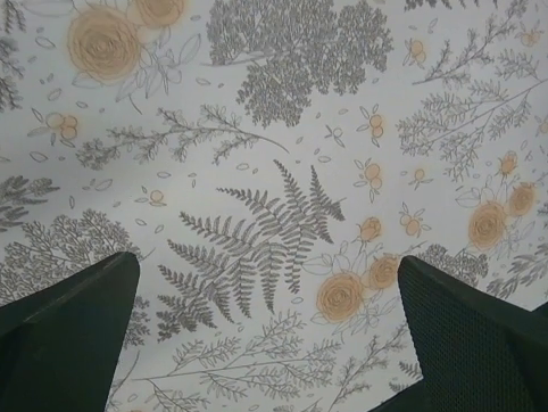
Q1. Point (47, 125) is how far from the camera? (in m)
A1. That's 0.250 m.

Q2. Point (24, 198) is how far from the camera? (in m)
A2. That's 0.253 m.

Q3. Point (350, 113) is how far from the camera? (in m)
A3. That's 0.315 m.

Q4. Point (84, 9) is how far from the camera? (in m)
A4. That's 0.245 m.

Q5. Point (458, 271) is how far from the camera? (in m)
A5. That's 0.380 m.

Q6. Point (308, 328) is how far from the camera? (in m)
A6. That's 0.339 m.

